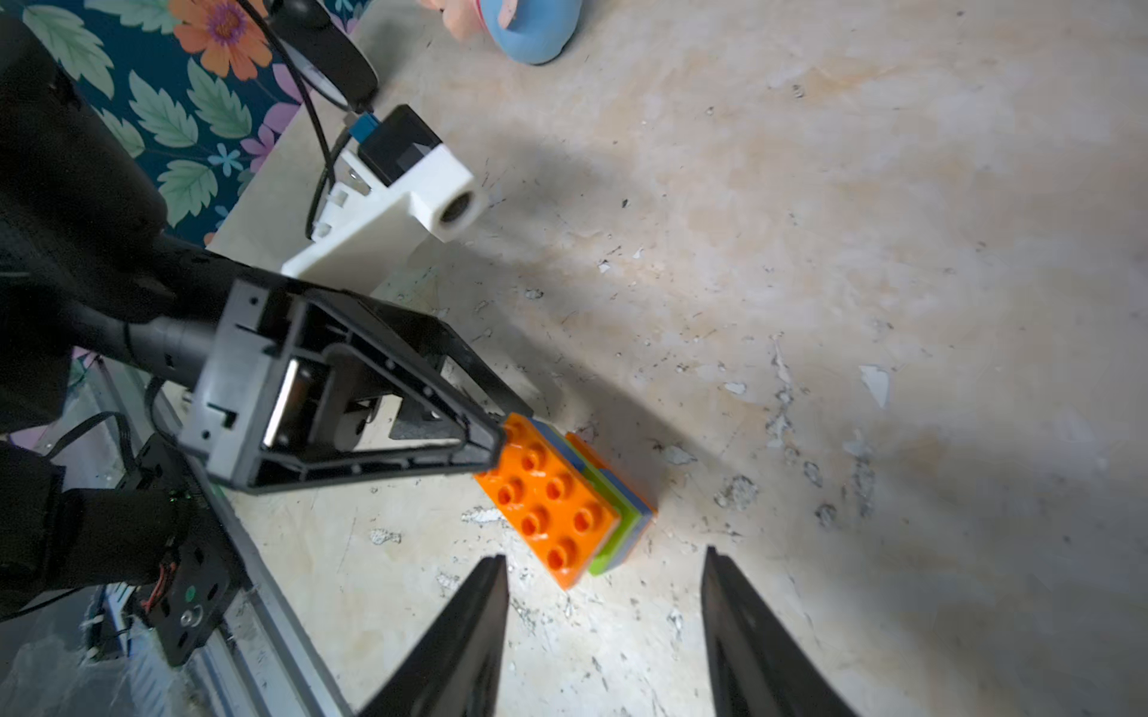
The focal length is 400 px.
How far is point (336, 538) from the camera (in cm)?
27.9
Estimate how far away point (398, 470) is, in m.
0.134
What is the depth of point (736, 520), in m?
0.192
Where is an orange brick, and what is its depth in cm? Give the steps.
Pixel: (544, 496)
Edges: (514, 526), (574, 469)
Size in the image = √((574 − 514)² + (526 − 469)²) = 83 px
True size ≈ 3.1 cm
Depth = focal length × true size / size in the image = 400 × 3.1 / 83 = 14.9 cm
